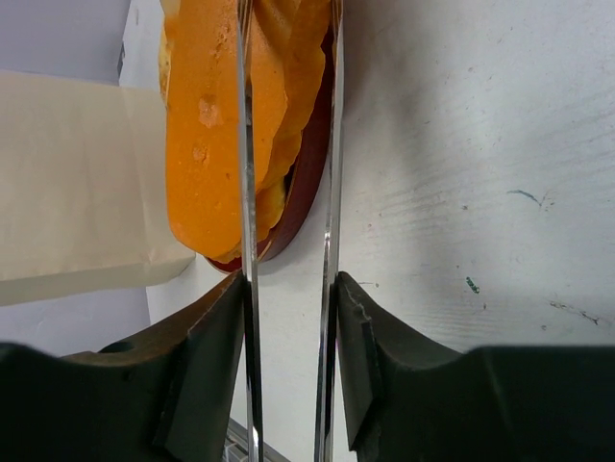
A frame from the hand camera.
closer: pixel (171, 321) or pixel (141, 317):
pixel (171, 321)
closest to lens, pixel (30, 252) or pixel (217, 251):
pixel (217, 251)
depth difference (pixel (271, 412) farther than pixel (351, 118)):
13.5 centimeters
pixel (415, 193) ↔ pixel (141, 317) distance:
84.8 centimeters
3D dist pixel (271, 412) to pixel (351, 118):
28.0 centimeters
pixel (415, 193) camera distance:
18.8 centimeters
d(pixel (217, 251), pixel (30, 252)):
29.3 centimeters
